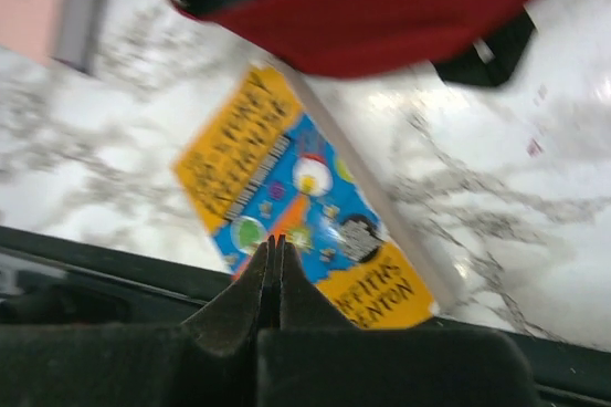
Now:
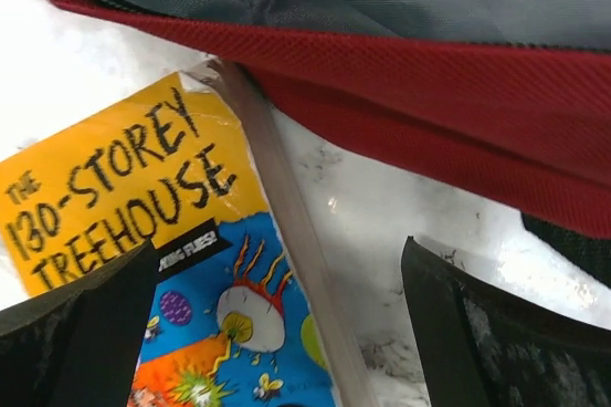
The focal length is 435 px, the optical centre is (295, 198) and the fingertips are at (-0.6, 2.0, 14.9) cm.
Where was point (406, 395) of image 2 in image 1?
[420, 212]
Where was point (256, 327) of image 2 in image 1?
[316, 180]
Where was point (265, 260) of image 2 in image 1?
[311, 138]
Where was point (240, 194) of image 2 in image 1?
[292, 110]
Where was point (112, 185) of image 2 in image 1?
[235, 137]
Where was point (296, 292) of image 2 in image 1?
[328, 146]
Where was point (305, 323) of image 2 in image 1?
[336, 161]
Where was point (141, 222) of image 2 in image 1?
[253, 150]
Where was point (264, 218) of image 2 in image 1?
[305, 117]
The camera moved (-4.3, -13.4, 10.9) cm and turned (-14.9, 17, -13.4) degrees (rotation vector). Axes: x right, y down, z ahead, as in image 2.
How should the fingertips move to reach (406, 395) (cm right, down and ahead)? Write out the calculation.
In image 1: (420, 212)
Lens distortion: small
Without the rotation = (420, 212) rotated by (14.9, -17, 13.4) degrees = (296, 112)
Shift in y = 112 - 395 = -283 px
Pixels from centre = 112 - 198 = -86 px
Depth = (focal length * move down - pixels from centre * move ahead) / shift = (435 * (-13.4) - (-86) * 10.9) / (-283) = (-5829 - (-937.4)) / (-283) = -4891.6 / (-283) = 17.3 cm
Right of the camera = (x - centre x) * depth / focal length = (406 - 295) * 17.3 / 435 = 4.4 cm
Down from the camera = (y - centre y) * depth / focal length = (395 - 198) * 17.3 / 435 = 7.8 cm
From the fingertips = (right, down, depth) - fingertips = (4.4, 7.8, 17.3) - (-0.6, 2.0, 14.9) = (5.0, 5.8, 2.4) cm
Would the fingertips close on that exact spot? no
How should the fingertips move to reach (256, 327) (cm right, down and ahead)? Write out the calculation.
In image 1: (316, 180)
Lens distortion: small
Without the rotation = (316, 180) rotated by (14.9, -17, 13.4) degrees = (201, 51)
Shift in y = 51 - 327 = -276 px
Pixels from centre = 51 - 198 = -147 px
Depth = (focal length * move down - pixels from centre * move ahead) / shift = (435 * (-13.4) - (-147) * 10.9) / (-276) = (-5829 - (-1602.3)) / (-276) = -4226.7 / (-276) = 15.3 cm
Right of the camera = (x - centre x) * depth / focal length = (256 - 295) * 15.3 / 435 = -1.4 cm
Down from the camera = (y - centre y) * depth / focal length = (327 - 198) * 15.3 / 435 = 4.5 cm
From the fingertips = (right, down, depth) - fingertips = (-1.4, 4.5, 15.3) - (-0.6, 2.0, 14.9) = (-0.8, 2.5, 0.4) cm
Would the fingertips close on that exact spot? no
